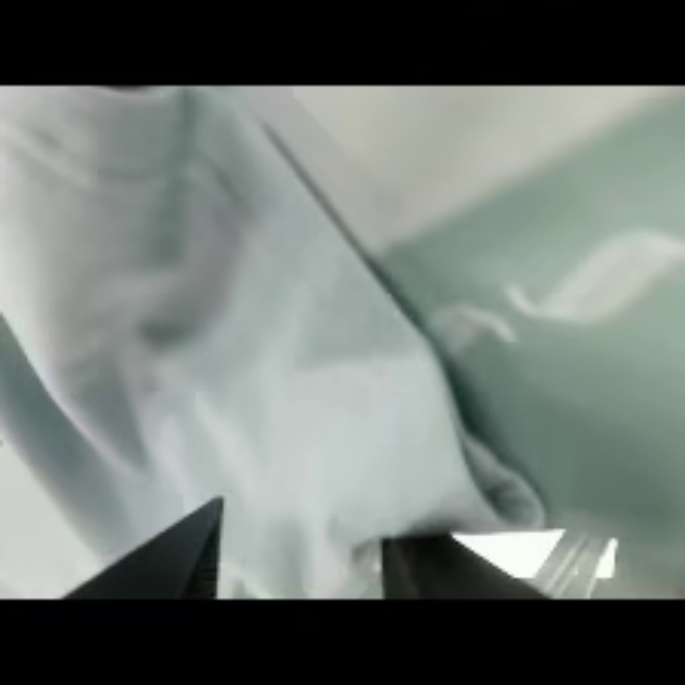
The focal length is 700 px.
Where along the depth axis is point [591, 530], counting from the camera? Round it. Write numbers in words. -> Fifteen centimetres.
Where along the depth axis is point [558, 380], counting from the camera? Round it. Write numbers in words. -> Thirteen centimetres.
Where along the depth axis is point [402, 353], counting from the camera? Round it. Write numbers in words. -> Fifteen centimetres.
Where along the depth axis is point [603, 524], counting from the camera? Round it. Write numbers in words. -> Fourteen centimetres.
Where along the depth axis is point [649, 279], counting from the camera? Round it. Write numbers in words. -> Eleven centimetres.
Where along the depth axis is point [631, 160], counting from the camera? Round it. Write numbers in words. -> Ten centimetres.
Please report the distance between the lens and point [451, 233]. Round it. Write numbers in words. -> Twelve centimetres.
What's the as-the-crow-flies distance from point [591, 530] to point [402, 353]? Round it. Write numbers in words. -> Five centimetres.
